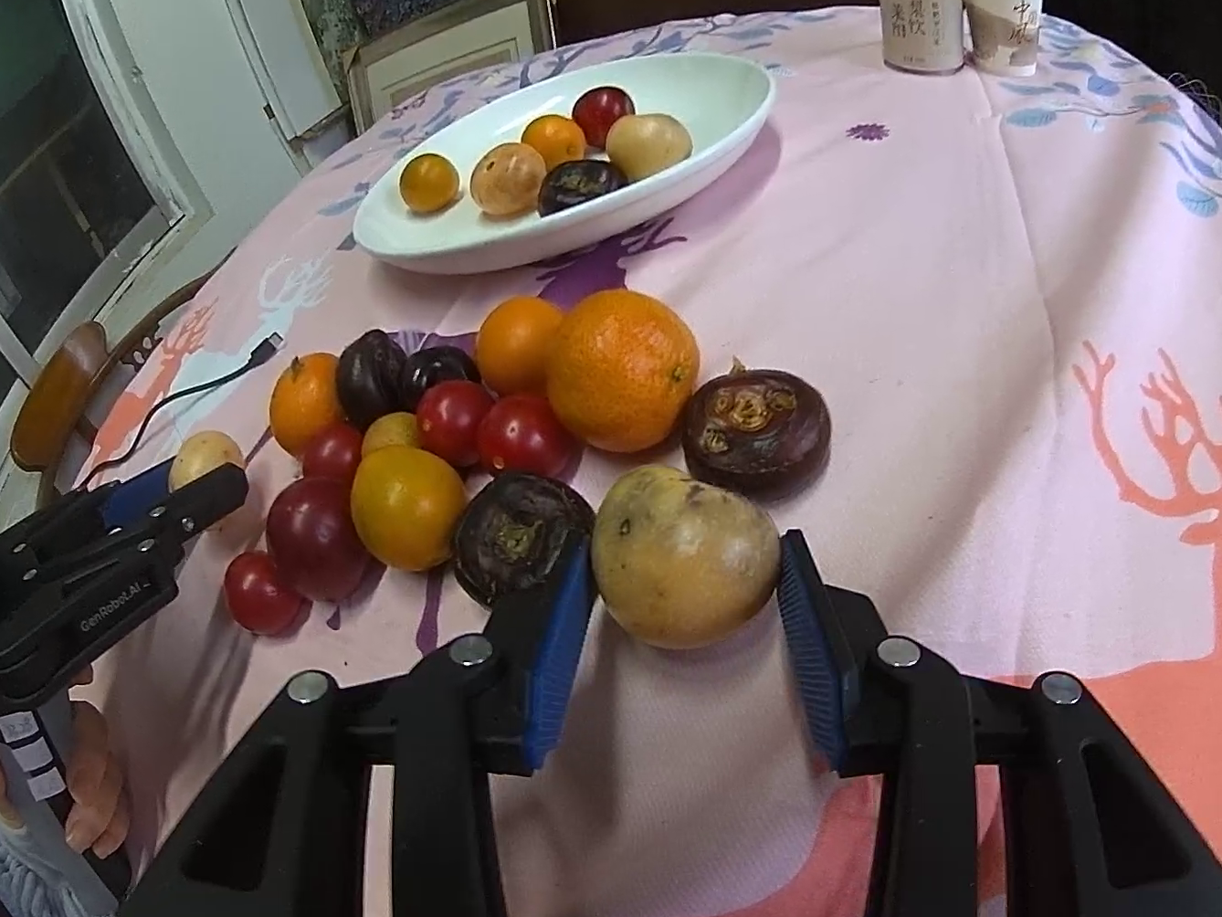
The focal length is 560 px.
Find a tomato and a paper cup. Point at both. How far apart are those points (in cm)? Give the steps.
Tomato: pixel (523, 437), depth ≈ 15.7 cm
Paper cup: pixel (1005, 0), depth ≈ 27.8 cm
Offset in the image plane ≈ 40.8 cm
Depth offset = 27.8 − 15.7 = 12.1 cm
Total distance = √(offset in the image plane² + depth offset²) = √(40.8² + 12.1²) = 42.6 cm
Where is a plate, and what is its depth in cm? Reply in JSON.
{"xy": [721, 99], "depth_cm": 31.0}
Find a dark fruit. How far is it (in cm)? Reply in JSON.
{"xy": [512, 528], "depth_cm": 13.9}
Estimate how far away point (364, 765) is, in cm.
6.2
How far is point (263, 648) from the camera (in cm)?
14.8
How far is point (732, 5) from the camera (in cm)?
92.4
